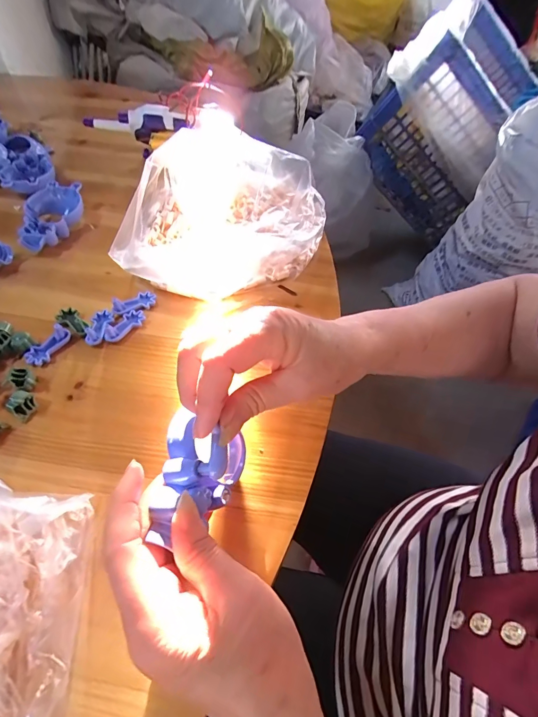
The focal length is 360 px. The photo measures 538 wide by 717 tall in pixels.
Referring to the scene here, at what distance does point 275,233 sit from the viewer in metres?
0.364

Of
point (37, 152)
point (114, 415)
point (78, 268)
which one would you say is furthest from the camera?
point (37, 152)

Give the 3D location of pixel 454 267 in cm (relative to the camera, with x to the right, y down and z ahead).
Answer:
(56.3, -27.7, 107.7)

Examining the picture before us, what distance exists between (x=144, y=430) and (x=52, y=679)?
14.1cm

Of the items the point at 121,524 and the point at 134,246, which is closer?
the point at 121,524

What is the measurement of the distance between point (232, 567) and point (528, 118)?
1.151 m

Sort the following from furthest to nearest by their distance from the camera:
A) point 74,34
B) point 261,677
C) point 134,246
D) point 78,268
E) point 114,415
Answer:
point 74,34 > point 78,268 > point 134,246 > point 114,415 > point 261,677

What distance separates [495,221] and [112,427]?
107.7 centimetres

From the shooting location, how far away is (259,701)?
144 mm

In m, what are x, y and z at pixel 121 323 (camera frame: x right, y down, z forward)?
(-0.133, -0.032, 0.322)

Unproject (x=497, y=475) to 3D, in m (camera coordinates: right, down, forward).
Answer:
(0.162, 0.083, 0.252)

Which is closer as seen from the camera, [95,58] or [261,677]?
[261,677]

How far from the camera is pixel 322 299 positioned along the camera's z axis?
355 mm

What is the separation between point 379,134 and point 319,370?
1300 mm

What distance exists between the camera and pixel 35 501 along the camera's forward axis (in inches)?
8.53

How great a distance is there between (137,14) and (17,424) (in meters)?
1.365

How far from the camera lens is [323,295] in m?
0.357

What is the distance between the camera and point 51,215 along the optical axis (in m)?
0.424

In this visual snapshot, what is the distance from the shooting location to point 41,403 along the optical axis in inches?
10.91

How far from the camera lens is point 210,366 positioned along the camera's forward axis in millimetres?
176

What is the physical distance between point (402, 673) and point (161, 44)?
1.529 meters

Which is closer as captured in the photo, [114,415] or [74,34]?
[114,415]

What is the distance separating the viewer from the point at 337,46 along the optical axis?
1680 millimetres
